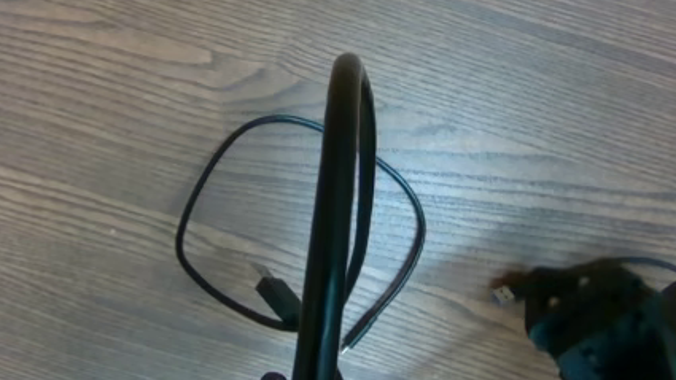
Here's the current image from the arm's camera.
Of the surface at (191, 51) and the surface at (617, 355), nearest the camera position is the surface at (617, 355).
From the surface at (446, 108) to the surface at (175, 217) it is 21.4 cm.
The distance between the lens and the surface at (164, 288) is 36.3 cm.
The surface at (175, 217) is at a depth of 36.6 cm.
